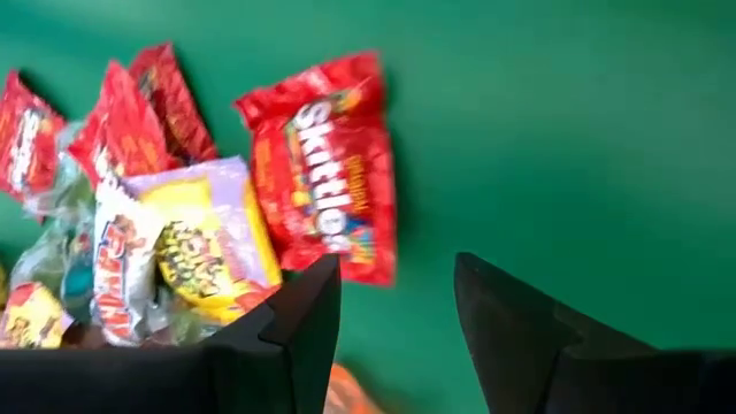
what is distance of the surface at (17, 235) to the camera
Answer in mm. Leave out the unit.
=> 274
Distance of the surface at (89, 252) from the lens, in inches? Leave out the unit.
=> 8.4
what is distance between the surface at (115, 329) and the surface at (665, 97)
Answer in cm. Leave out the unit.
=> 25.6
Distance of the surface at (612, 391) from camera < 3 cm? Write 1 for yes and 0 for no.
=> 0
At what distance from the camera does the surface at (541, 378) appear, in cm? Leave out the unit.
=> 6.1
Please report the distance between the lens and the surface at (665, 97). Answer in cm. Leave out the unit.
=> 10.0
